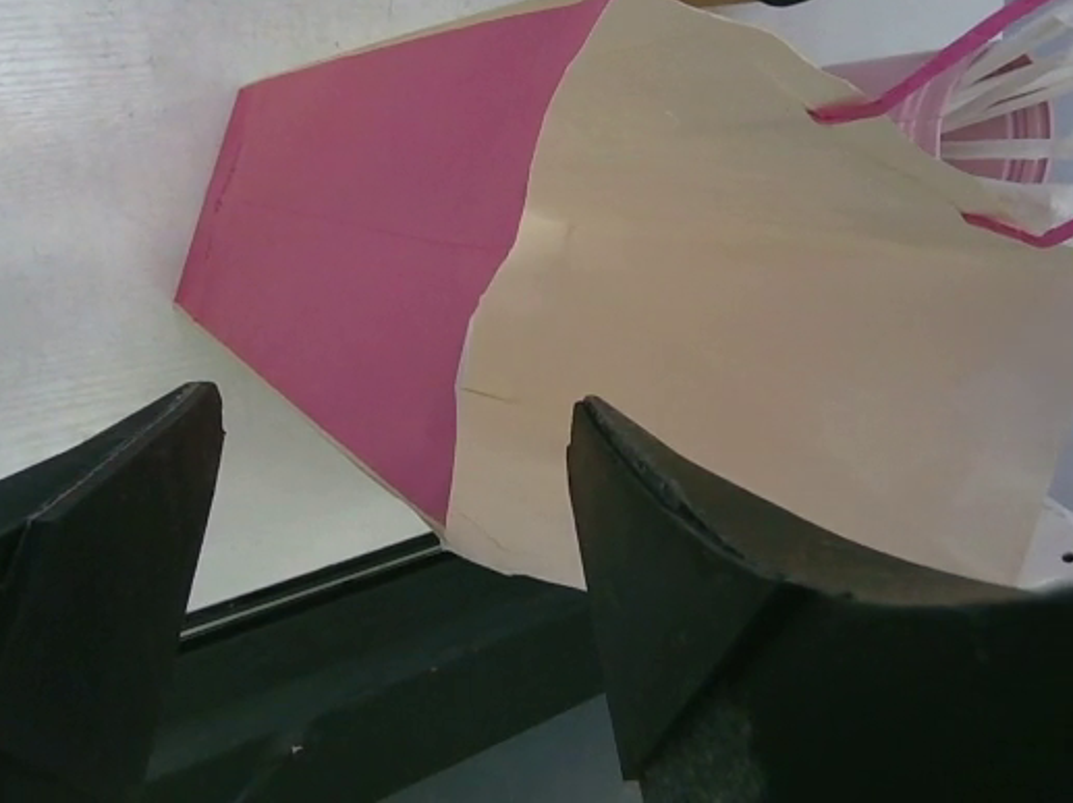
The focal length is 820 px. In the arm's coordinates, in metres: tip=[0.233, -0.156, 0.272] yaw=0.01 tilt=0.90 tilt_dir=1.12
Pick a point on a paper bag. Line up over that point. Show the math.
Paper bag: pixel (480, 223)
Going straight down, the gripper lands at: (142, 296)
Offset right in the image ~ 0.024 m
Offset up in the image ~ 0.035 m
Image right, in the arm's axes = (cos(yaw), sin(yaw)) = (cos(0.01), sin(0.01)) = (1.000, 0.010)
Image up, in the arm's axes = (-sin(yaw), cos(yaw)) = (-0.010, 1.000)
Move = offset right * image right + offset up * image up = 0.024 * (1.000, 0.010) + 0.035 * (-0.010, 1.000) = (0.024, 0.035) m
New position = tip + move = (0.233, -0.156) + (0.024, 0.035) = (0.257, -0.121) m
Length of the move = sqrt(0.024**2 + 0.035**2) = 0.042 m
Lined up to begin with (within 0.02 m)? 0.042 >= 0.02, so no
